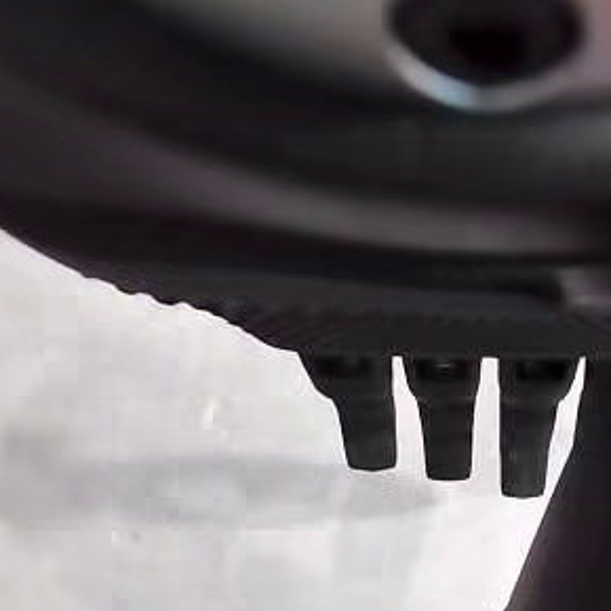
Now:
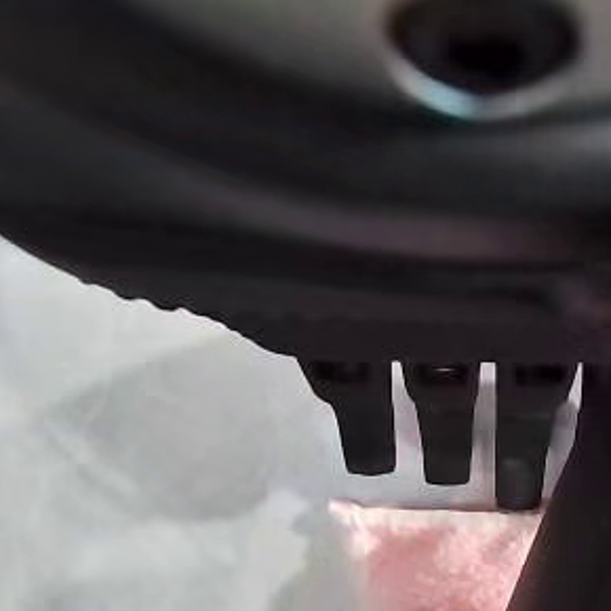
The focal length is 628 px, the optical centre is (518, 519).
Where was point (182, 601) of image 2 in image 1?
moved
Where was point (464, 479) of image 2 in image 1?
on the gripper
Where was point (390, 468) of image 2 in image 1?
on the gripper
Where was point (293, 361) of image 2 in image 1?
on the gripper
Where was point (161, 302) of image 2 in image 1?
on the gripper
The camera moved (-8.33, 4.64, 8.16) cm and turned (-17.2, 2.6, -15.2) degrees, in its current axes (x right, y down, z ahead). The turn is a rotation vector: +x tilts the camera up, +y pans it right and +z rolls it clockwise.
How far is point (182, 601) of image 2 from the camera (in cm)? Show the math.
Same point in image 1: it moved, so can't triangulate
Depth by eye: about 5.1 cm
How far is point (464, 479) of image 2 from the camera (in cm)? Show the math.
Same point in image 1: it moves with the camera, so can't triangulate
Depth by eye: about 6.8 cm
